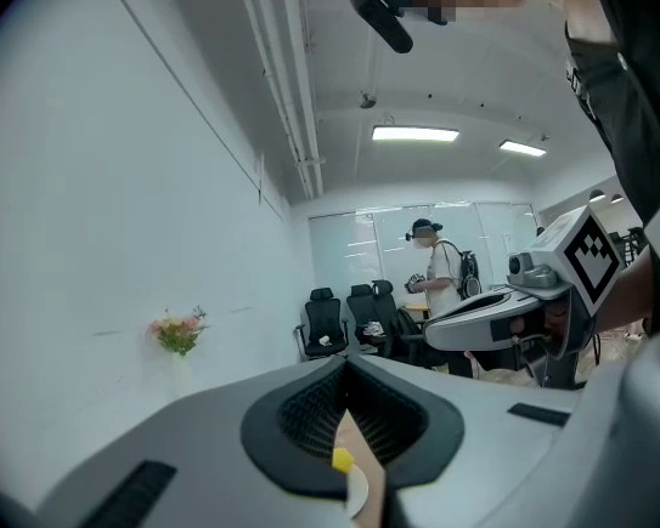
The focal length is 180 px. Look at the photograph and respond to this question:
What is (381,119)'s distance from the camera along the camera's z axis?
218.0 cm

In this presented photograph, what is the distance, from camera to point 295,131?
1.605m

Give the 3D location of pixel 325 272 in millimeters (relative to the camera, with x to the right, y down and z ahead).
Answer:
(-74, 128, 2742)

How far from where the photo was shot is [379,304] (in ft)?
5.131

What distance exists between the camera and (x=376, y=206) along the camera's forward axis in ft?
9.363

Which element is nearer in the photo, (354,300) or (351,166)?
(354,300)

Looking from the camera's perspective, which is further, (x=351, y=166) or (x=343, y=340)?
(x=351, y=166)

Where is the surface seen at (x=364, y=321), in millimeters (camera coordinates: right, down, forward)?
(452, 766, 2350)

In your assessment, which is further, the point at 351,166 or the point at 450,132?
the point at 351,166

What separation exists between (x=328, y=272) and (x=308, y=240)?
57.8 cm

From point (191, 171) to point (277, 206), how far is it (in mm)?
1463

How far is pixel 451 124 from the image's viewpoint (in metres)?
2.153

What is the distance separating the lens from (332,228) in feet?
9.362

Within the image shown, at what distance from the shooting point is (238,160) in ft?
4.078

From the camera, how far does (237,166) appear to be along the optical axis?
1227 millimetres

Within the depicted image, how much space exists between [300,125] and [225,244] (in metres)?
1.446

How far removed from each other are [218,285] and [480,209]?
4.084 metres

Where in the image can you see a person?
(443,270)

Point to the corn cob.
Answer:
(342,459)
